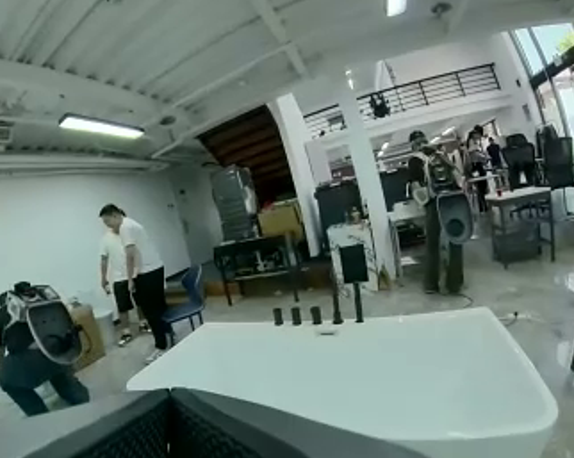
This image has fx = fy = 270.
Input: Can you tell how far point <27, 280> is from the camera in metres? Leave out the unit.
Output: 2.72
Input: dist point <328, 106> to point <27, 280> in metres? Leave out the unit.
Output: 6.51
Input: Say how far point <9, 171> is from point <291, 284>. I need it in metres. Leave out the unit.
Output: 4.98
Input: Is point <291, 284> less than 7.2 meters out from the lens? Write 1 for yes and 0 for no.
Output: 1
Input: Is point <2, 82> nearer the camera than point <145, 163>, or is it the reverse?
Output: point <2, 82>
